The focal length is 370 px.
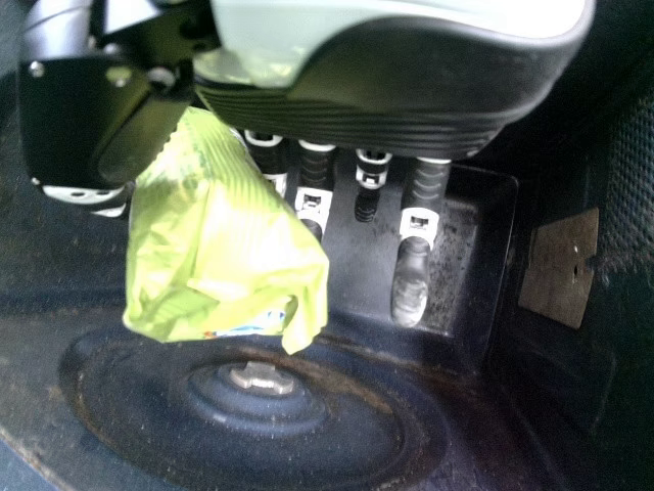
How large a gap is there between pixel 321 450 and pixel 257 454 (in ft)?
0.111

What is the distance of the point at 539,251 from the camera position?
23.0 cm

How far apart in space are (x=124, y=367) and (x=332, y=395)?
5.28 inches

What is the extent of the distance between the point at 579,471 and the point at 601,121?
0.157 meters

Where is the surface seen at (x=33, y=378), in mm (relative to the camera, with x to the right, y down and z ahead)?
(-135, 69, 118)

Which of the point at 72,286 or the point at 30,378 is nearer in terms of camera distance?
the point at 30,378

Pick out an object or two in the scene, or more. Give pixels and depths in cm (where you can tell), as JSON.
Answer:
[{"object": "oven floor", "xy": [134, 393], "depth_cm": 15.7}, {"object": "raised hub", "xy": [260, 381], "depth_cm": 21.0}, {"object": "packet", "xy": [220, 246]}]

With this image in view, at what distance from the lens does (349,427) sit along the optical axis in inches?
7.58

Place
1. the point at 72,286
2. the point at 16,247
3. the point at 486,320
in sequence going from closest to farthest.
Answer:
the point at 16,247
the point at 72,286
the point at 486,320

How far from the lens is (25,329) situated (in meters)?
0.155

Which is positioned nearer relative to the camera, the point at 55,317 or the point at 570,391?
the point at 570,391

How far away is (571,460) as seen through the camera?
10.9 cm

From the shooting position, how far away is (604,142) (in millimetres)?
149

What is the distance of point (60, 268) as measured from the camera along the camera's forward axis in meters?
0.214

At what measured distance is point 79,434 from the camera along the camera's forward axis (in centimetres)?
10.1

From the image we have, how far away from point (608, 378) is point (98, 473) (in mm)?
178

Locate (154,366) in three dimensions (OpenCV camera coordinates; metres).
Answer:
(-0.109, 0.085, 0.191)

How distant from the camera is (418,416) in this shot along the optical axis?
0.216 metres
